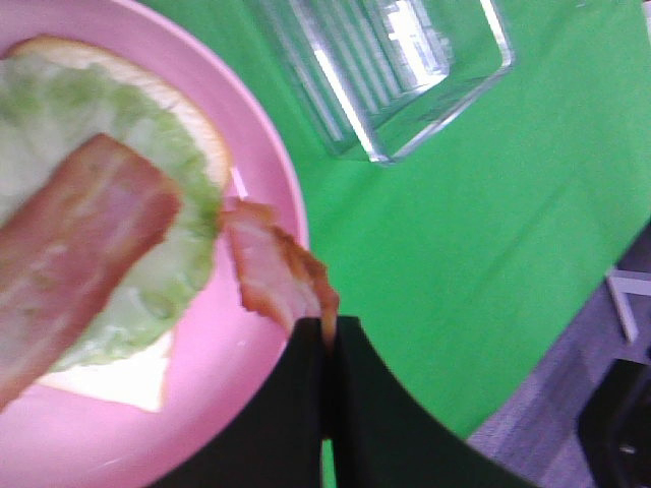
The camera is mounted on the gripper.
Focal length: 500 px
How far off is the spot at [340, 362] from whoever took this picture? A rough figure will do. 4 in.
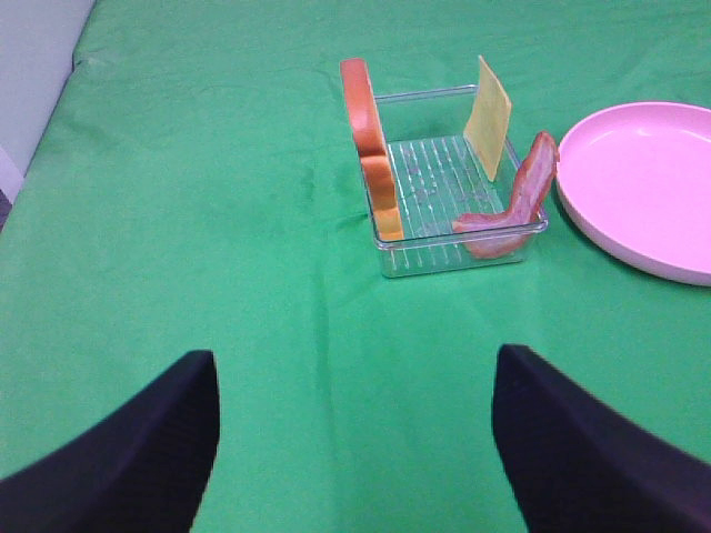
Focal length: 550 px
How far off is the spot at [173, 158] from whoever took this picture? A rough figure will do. 22 in.
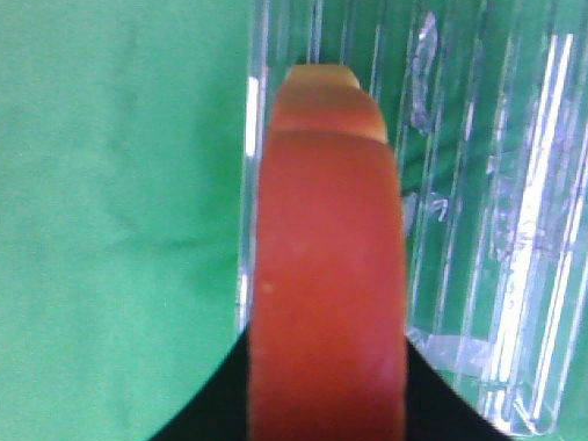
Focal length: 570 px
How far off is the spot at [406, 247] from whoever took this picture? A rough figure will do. 8 in.
